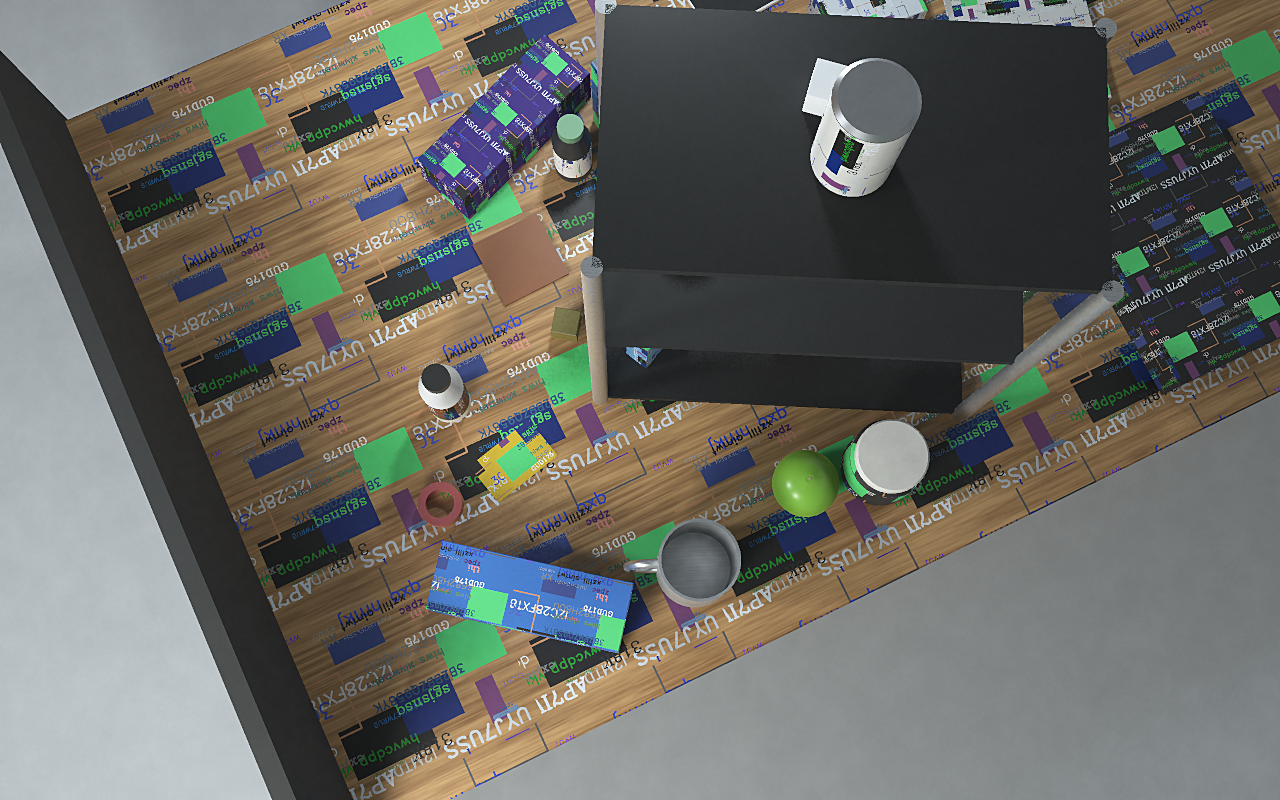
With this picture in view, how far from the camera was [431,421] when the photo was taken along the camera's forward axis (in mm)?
1603

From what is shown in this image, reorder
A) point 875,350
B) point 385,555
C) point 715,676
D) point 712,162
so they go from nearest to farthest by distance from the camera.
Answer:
point 712,162, point 875,350, point 385,555, point 715,676

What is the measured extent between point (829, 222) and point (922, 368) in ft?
1.751

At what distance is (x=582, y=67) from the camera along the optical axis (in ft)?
5.318

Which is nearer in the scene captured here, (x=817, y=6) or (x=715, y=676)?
(x=817, y=6)

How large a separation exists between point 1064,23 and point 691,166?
30.53 inches

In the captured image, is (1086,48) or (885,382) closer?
(1086,48)

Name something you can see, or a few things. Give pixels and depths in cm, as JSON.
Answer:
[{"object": "bottle", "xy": [572, 149], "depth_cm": 157.5}, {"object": "box", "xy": [530, 596], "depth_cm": 149.4}]

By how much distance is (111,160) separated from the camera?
1.661 metres

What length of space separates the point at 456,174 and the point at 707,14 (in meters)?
0.515

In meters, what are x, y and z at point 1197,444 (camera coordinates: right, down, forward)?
(0.898, 0.072, 2.250)

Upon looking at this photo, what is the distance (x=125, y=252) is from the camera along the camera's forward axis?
5.376 ft

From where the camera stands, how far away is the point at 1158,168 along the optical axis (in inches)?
63.78

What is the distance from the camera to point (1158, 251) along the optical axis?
1.600 meters

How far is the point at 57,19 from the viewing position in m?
2.371

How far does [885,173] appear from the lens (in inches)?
42.85

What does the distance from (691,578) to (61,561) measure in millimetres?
1147

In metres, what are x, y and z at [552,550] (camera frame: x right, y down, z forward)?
(-0.099, 0.170, 1.576)
